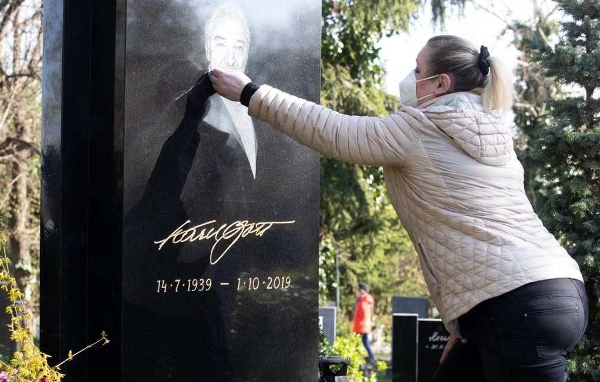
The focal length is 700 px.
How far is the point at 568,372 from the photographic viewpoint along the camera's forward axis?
462cm

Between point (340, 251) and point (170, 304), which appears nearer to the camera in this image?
point (170, 304)

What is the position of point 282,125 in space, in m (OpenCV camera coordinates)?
(-0.06, -0.23, 2.48)

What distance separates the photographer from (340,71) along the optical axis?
13197 millimetres

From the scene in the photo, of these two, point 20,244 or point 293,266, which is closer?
point 293,266

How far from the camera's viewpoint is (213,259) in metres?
2.84

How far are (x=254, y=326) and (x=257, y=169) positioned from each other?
66cm

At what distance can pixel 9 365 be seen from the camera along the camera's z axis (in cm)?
253

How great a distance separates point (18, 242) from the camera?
48.3ft

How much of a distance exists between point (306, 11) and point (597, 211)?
2835 mm

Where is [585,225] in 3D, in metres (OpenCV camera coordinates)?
(2.00, 0.24, 4.84)

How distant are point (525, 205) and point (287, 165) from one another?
111cm

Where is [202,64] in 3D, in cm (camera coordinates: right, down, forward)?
(-40, -51, 283)

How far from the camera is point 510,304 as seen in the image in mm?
2210

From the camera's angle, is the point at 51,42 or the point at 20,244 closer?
the point at 51,42

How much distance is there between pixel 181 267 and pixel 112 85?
76cm

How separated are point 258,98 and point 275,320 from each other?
102cm

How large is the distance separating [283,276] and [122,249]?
0.74 m

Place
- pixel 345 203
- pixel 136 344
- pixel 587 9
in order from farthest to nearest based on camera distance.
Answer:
pixel 345 203 > pixel 587 9 > pixel 136 344

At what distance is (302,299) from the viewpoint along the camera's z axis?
3103mm

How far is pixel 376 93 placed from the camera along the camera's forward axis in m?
13.4

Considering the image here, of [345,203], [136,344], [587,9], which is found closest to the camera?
[136,344]

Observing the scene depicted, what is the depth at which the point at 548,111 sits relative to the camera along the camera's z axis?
525 centimetres
